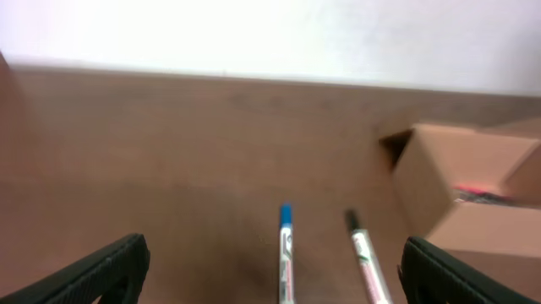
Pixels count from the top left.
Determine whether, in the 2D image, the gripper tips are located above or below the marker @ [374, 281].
above
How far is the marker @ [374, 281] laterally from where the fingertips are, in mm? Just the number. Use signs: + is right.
125
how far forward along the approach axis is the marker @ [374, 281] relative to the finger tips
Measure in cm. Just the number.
15.8
